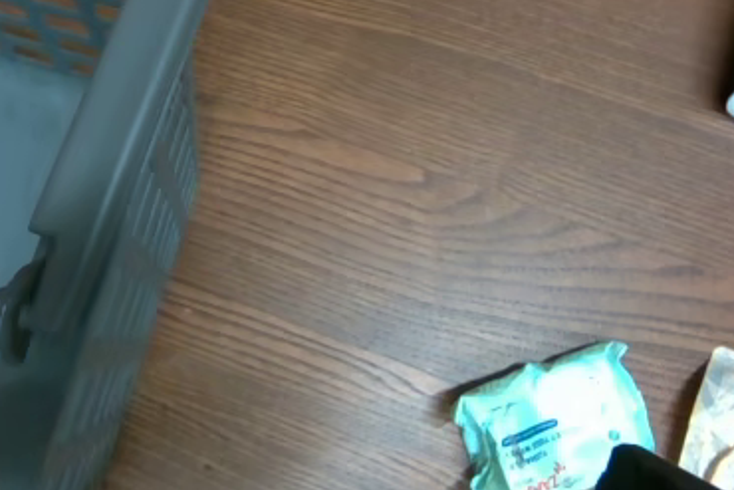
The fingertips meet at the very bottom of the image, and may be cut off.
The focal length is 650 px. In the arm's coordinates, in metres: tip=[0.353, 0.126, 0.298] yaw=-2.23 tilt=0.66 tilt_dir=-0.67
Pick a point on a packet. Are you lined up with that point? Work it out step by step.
Packet: pixel (546, 419)
Spot straight below the gripper: (277, 401)
Gap right in the image ~ 0.154 m
Gap up in the image ~ -0.008 m
Image right, in the arm's axes = (cos(yaw), sin(yaw)) = (cos(-2.23), sin(-2.23)) = (-0.612, -0.790)
Image up, in the arm's axes = (-sin(yaw), cos(yaw)) = (0.790, -0.612)
Move = gap right * image right + gap up * image up = 0.154 * (-0.612, -0.790) + (-0.008) * (0.790, -0.612) = (-0.101, -0.117) m
Goal = tip + move = (0.353, 0.126) + (-0.101, -0.117) = (0.252, 0.009) m
Distance to move = sqrt((-0.101)**2 + (-0.117)**2) = 0.155 m
Lined up (within 0.02 m)? 0.155 >= 0.02, so no
